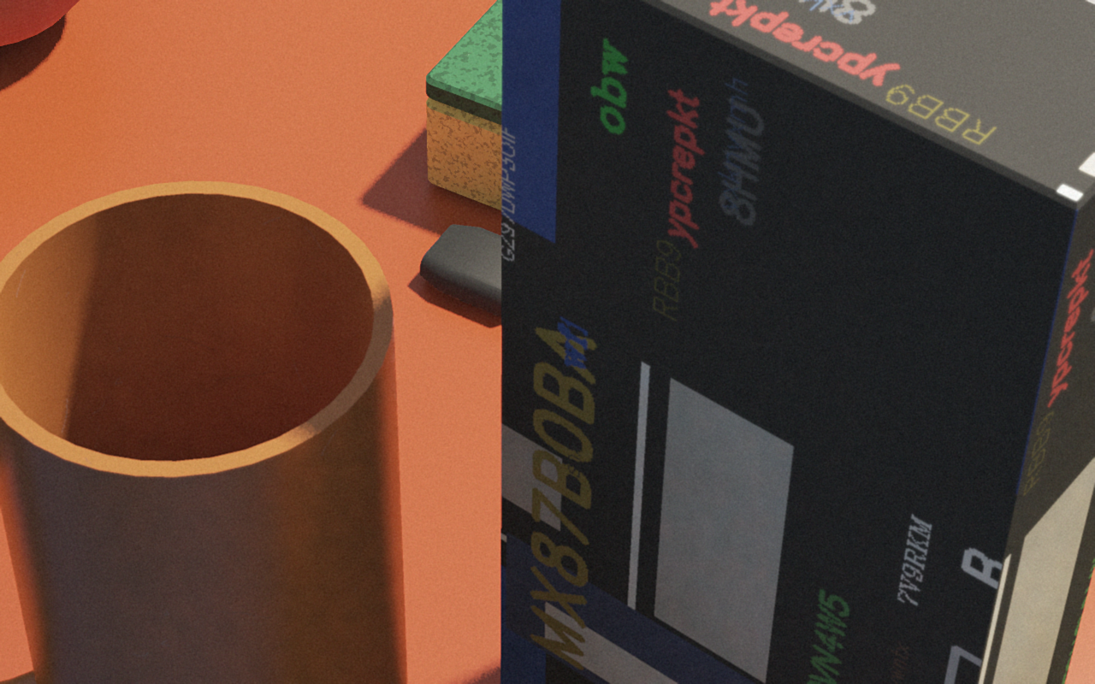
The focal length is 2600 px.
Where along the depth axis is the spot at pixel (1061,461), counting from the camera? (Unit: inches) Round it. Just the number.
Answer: 15
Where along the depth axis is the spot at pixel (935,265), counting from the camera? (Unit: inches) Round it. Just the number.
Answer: 14
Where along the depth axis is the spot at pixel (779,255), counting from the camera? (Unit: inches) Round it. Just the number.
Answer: 14
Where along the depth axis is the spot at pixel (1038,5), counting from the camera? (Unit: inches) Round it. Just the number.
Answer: 14
